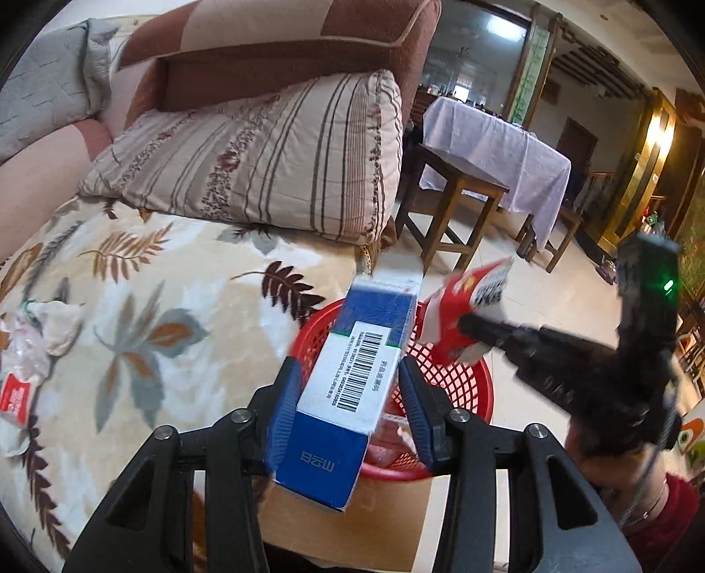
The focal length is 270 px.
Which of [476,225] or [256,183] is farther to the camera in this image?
[476,225]

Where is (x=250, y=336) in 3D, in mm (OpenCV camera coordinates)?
(-102, 43, 258)

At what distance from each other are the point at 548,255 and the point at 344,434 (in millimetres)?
2373

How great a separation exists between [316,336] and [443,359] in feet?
0.422

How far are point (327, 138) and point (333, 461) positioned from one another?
396mm

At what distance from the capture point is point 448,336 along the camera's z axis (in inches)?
7.99

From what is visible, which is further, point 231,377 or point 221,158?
point 221,158

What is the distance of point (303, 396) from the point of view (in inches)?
4.18

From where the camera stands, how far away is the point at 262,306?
286 mm

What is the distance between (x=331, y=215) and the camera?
356 mm

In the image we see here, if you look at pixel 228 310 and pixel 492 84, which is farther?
pixel 492 84

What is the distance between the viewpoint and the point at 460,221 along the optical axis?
1.679 m

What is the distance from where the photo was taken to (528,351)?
124 millimetres

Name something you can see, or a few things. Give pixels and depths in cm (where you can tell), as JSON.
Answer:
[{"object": "red wrapper", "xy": [15, 399]}, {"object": "wooden stool", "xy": [454, 203], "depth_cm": 90.1}, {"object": "striped pillow", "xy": [265, 159], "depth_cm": 37.4}, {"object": "leaf-print blanket", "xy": [154, 309], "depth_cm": 24.6}, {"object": "cloth-covered table", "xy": [507, 146], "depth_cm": 121.8}, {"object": "red mesh basket", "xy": [467, 388]}]

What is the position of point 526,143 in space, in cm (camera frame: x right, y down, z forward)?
(102.1, -87.7, 115.5)

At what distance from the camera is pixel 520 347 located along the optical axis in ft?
0.435

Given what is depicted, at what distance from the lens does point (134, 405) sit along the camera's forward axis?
16.8 centimetres

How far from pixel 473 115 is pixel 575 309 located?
134.8 centimetres
